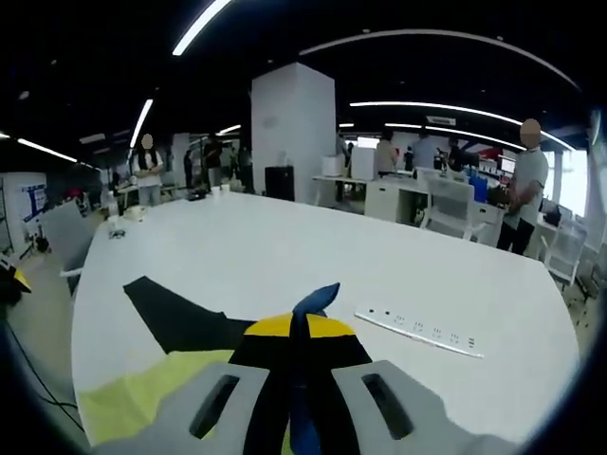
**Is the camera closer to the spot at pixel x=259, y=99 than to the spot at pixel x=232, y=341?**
Nope

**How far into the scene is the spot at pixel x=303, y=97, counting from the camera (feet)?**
8.1

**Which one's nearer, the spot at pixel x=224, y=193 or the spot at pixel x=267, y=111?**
spot at pixel x=224, y=193

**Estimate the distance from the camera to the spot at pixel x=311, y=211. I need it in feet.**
3.3

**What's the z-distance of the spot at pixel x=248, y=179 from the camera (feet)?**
11.7

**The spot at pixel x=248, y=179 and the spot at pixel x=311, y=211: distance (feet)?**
9.5

